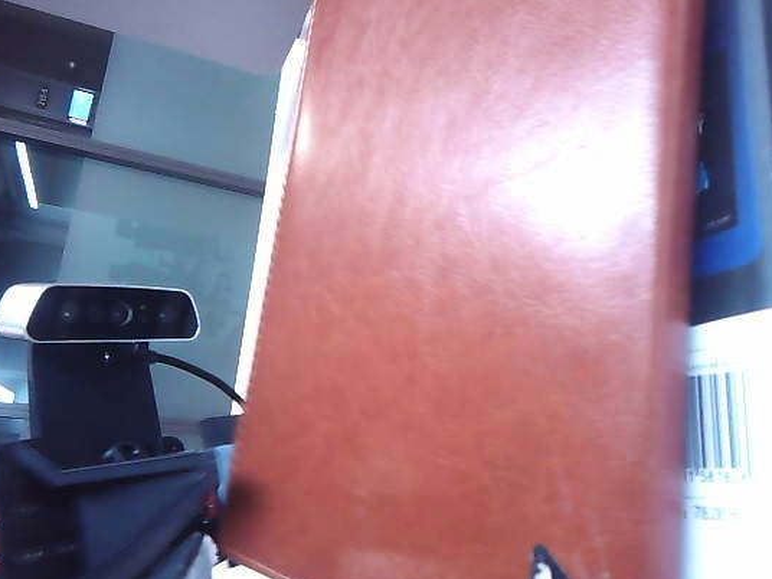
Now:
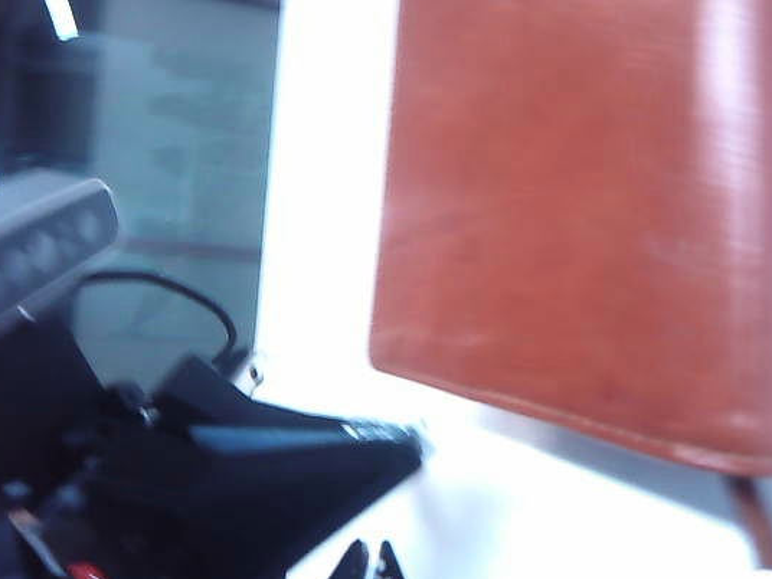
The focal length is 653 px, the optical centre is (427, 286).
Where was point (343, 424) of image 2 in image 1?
moved
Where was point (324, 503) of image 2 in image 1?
moved
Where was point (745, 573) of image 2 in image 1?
out of view
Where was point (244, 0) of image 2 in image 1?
[211, 180]
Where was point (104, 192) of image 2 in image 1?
moved
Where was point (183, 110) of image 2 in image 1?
[142, 278]
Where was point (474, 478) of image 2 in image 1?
out of view
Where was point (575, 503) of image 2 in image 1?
out of view
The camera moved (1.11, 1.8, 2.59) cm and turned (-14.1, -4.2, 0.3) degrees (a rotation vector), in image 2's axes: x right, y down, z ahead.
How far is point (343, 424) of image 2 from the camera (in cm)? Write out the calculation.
Match in image 1: it moved, so can't triangulate
Estimated depth ≈ 18.7 cm
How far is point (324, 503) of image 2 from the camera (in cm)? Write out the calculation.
Match in image 1: it moved, so can't triangulate
Estimated depth ≈ 18.1 cm
